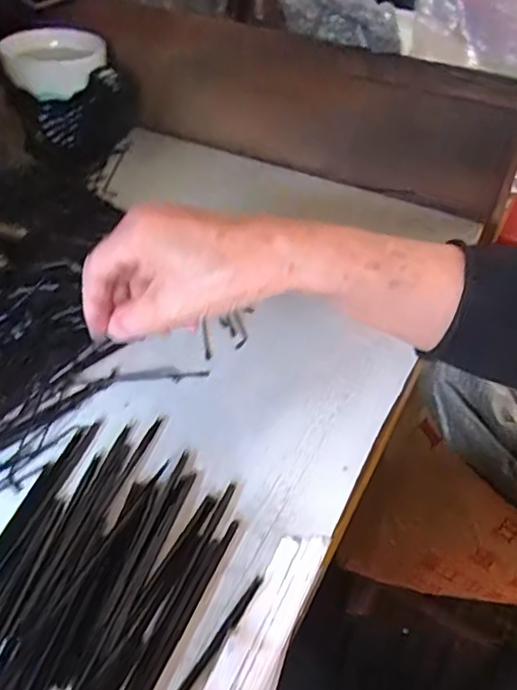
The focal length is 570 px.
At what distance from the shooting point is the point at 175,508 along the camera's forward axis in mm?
293

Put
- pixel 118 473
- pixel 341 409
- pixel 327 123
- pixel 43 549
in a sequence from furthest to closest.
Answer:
1. pixel 327 123
2. pixel 341 409
3. pixel 118 473
4. pixel 43 549

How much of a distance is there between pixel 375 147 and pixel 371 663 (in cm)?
42.2

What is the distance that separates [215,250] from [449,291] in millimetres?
125

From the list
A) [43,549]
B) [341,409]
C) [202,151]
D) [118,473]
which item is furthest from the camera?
[202,151]

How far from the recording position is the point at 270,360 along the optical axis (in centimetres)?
38.1

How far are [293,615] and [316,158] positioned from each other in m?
0.428

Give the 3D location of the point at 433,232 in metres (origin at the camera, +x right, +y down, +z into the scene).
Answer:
(0.164, -0.105, 0.536)

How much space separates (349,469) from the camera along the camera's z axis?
319 mm

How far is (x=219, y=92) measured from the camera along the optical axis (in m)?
0.550

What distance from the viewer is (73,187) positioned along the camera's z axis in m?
0.485

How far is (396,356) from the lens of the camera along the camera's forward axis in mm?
378

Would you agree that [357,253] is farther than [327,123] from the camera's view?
No

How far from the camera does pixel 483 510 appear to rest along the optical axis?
613mm

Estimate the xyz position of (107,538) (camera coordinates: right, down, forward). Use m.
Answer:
(-0.074, 0.094, 0.279)

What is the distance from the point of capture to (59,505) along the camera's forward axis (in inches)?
11.52

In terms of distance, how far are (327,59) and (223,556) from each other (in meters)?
0.425

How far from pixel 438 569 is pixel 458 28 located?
0.576 metres

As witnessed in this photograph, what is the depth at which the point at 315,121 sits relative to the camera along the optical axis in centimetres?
53.0

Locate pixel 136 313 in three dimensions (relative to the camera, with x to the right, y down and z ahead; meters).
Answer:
(-0.065, -0.017, 0.310)

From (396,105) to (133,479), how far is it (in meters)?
0.384
